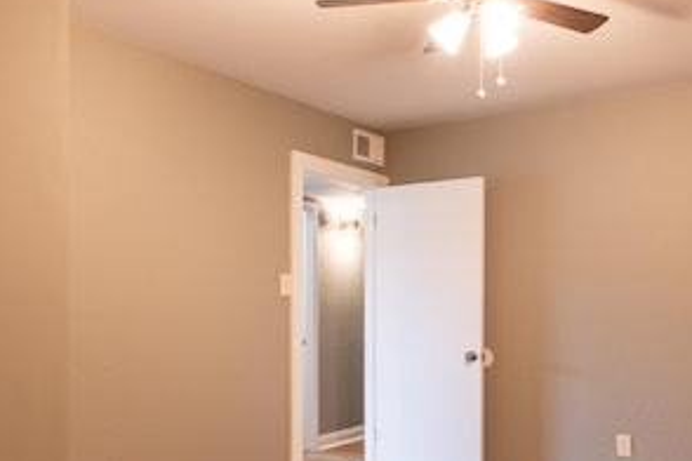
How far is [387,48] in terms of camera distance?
3440 millimetres

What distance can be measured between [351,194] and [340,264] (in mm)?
676

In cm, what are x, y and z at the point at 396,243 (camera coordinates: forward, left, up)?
(477, -33, -9)

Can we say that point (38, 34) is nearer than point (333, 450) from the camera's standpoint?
Yes

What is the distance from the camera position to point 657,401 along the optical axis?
3811mm

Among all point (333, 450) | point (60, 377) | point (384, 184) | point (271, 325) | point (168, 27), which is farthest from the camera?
point (333, 450)

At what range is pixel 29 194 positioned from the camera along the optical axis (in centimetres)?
204

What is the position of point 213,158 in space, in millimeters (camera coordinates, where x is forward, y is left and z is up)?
(3786, 638, 335)

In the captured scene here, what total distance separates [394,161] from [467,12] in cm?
258

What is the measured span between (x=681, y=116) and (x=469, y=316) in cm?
160

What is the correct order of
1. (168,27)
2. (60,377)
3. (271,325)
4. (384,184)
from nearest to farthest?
(60,377) → (168,27) → (271,325) → (384,184)

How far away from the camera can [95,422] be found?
3.13 metres

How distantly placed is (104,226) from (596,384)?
2.68 meters

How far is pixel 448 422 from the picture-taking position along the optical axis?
14.5 feet

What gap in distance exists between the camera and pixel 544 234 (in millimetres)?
4314

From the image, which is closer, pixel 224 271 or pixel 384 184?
pixel 224 271

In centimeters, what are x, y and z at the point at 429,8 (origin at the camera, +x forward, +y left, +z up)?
(300, -34, 85)

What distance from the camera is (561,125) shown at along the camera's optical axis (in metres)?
4.31

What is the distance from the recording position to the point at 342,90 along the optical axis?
13.5ft

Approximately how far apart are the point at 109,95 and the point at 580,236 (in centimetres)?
254

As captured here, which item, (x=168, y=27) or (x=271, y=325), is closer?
(x=168, y=27)

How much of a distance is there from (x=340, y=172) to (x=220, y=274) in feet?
3.84

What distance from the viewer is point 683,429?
3710 mm
